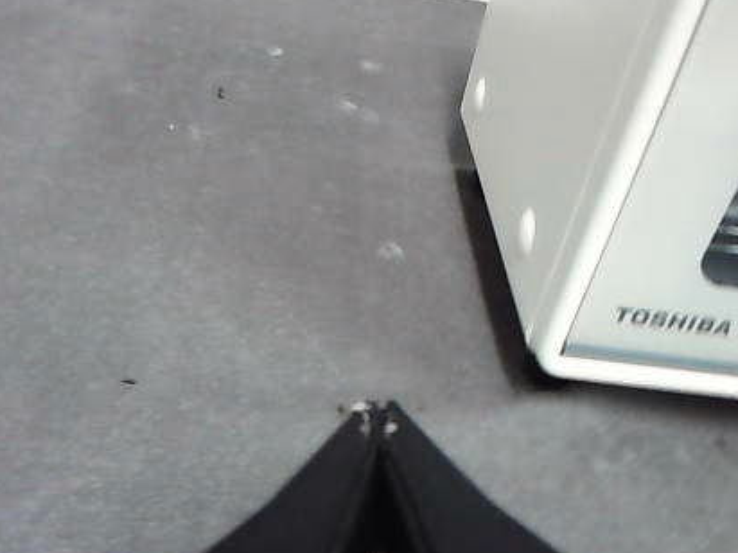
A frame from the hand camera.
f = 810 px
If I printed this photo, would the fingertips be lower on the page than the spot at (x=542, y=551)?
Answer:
no
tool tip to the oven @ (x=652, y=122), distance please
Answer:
14 cm
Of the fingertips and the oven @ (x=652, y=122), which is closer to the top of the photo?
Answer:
the oven @ (x=652, y=122)
